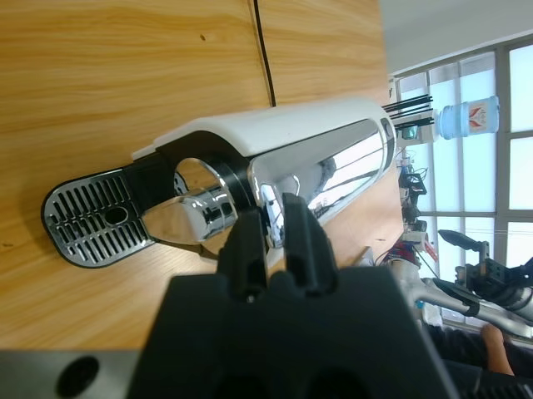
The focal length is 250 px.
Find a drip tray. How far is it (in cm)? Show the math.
Pixel: (93, 224)
Endpoints: (75, 180), (112, 263)
Span in pixels = sqrt((112 - 75)^2 + (263 - 180)^2) = 91 px
True span ≈ 8.3 cm
Depth = focal length * true span / span in pixels = 250 * 8.3 / 91 = 22.8 cm
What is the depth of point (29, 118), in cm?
21.2
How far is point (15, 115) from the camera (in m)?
0.204
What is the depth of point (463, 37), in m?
1.853
